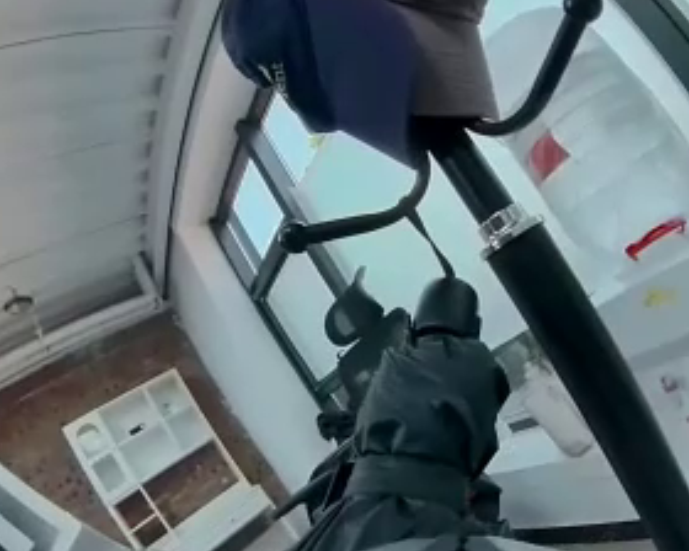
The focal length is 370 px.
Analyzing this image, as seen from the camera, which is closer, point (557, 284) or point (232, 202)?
point (557, 284)

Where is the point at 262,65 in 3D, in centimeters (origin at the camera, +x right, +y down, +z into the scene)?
(-6.2, -14.5, 26.1)

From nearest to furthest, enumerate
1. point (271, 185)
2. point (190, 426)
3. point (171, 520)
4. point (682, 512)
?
1. point (682, 512)
2. point (271, 185)
3. point (171, 520)
4. point (190, 426)

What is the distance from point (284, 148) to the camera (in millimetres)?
2184

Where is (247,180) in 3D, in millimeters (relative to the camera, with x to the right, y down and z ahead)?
(-645, -622, 2579)

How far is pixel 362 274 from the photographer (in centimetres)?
112.9

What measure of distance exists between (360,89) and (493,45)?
0.470m

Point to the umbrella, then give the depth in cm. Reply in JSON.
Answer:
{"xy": [414, 412], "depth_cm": 15.6}

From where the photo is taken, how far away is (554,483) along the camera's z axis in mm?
904

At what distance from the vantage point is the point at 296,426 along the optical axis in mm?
2446

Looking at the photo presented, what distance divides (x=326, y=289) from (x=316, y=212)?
41.9cm

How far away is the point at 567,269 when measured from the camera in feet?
0.718

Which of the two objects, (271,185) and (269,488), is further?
(269,488)

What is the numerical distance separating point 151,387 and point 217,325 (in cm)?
86.7

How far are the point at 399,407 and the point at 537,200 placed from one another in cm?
116.6

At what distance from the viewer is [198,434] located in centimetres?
289.8

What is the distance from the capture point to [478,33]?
0.247 meters

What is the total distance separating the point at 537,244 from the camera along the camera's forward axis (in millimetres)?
224
